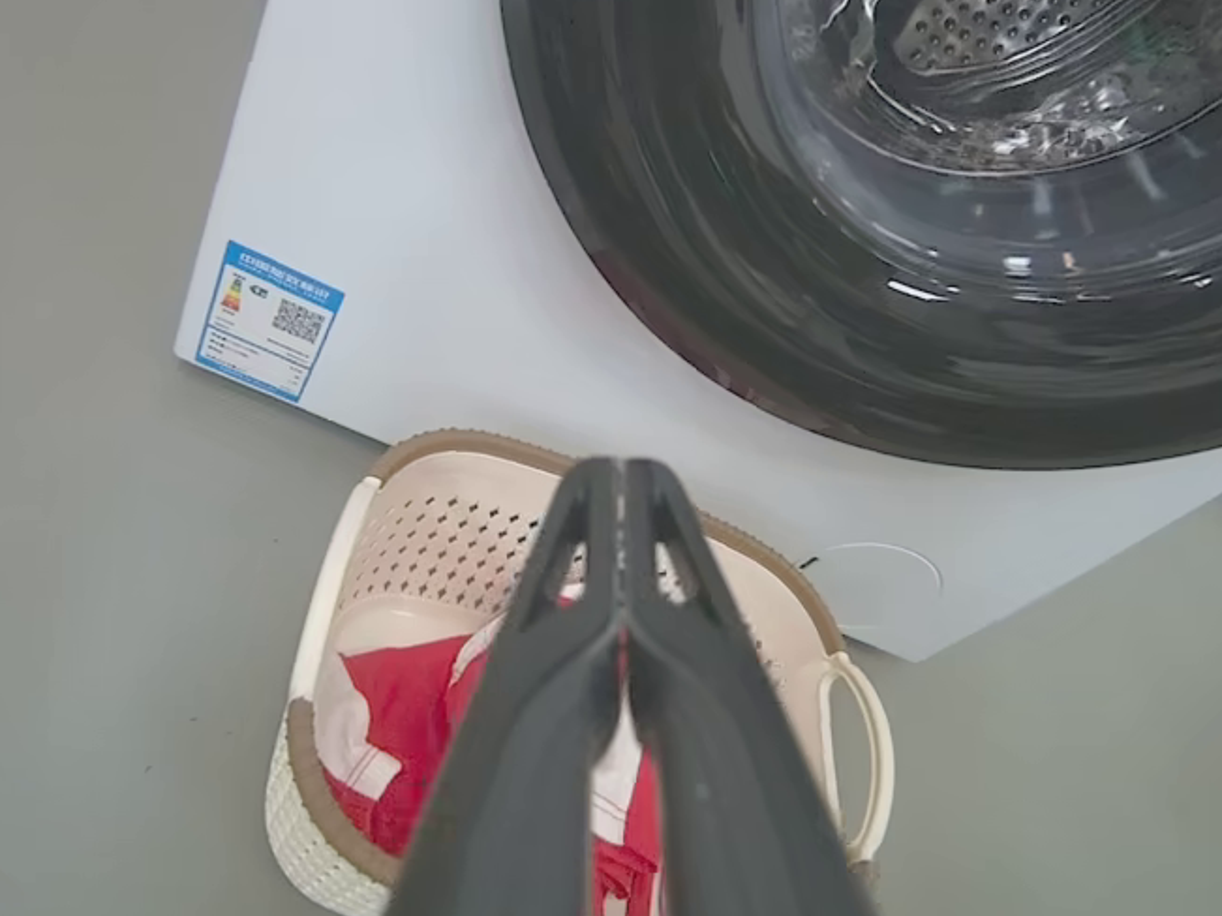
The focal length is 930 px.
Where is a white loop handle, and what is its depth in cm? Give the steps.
Location: (365, 492)
Edges: (295, 697), (366, 477)
Span in the image = √((366 − 295)² + (697 − 477)²) = 231 px
Actual span ≈ 10.5 cm
Distance = focal length × actual span / span in the image = 930 × 10.5 / 231 = 42.3 cm
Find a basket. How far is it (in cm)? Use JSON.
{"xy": [449, 502], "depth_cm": 51.0}
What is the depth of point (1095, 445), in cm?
49.1
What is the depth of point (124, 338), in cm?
59.6
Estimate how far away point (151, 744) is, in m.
0.464
